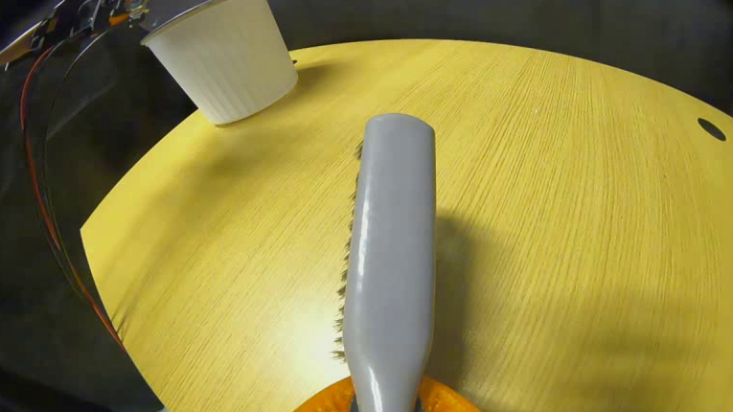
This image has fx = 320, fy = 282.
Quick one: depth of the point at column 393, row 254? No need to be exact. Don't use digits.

ten centimetres

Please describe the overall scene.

A smooth grey object with bristles along one side is held over a yellowish wooden table with a curved edge. A white, ribbed container stands near the far left edge, with thin wires hanging beside the table. The area around the table is dark.

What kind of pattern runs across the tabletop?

A streaky wood grain

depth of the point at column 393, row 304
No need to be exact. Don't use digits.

ten centimetres

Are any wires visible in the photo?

Yes, on the left side

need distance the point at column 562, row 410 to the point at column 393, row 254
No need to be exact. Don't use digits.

thirteen centimetres

